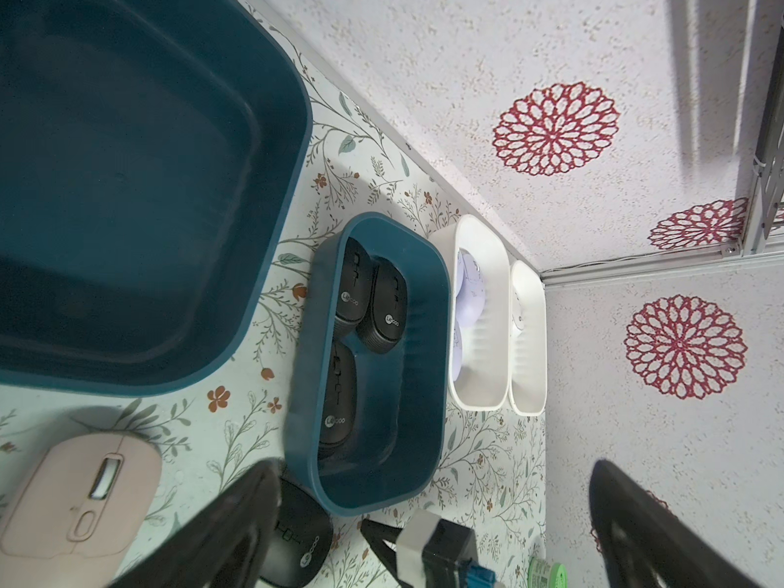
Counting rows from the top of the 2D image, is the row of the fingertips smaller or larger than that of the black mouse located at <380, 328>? The row number is larger for the fingertips.
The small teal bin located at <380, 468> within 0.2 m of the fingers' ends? No.
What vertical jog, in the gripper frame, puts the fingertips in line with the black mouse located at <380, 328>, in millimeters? The gripper's vertical error to the black mouse located at <380, 328>, expressed in its own frame, is 105 mm down.
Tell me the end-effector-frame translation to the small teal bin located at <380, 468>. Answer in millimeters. It's 61 mm left, 229 mm down and 172 mm forward.
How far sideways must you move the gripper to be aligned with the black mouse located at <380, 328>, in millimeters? From here, 62 mm left.
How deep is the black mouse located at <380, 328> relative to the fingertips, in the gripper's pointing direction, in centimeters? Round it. Approximately 23 cm.
